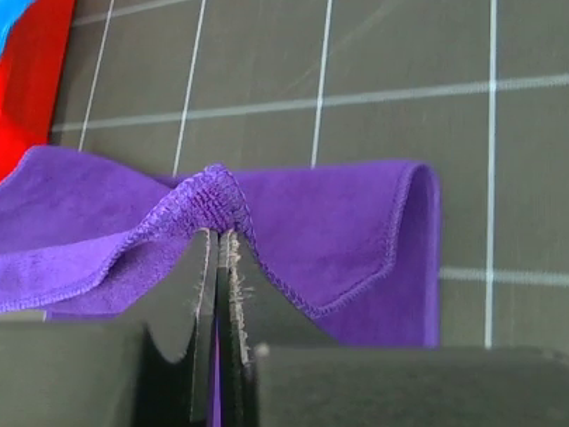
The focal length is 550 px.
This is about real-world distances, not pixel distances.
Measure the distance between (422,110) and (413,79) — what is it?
22mm

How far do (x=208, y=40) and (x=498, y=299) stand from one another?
27.6 centimetres

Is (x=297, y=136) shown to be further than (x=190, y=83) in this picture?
No

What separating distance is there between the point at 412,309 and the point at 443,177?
0.253 feet

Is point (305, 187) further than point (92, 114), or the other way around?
point (92, 114)

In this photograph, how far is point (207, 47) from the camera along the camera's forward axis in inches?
16.48

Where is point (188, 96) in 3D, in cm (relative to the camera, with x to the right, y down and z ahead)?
(-7.4, -9.0, 41.5)

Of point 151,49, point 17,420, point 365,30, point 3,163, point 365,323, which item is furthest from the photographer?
point 151,49

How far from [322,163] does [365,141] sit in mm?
31

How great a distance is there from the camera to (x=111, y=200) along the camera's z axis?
0.367m

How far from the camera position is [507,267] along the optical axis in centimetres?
29.7

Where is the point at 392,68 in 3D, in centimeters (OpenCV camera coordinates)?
(6.8, -9.2, 35.0)

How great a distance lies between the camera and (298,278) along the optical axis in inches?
12.25

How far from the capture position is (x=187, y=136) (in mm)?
405

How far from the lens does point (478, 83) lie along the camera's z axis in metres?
0.325

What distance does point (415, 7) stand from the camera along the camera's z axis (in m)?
0.354

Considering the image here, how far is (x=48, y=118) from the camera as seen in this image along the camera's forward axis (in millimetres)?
464

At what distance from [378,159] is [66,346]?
1.037 feet

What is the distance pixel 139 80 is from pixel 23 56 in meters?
0.099

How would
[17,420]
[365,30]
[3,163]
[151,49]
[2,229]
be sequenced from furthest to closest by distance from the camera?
[151,49] > [3,163] > [365,30] > [2,229] > [17,420]

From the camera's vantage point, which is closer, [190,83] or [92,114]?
[190,83]

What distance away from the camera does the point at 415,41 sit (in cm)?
34.8

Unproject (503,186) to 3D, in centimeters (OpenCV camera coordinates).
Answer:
(11.7, -1.5, 30.7)
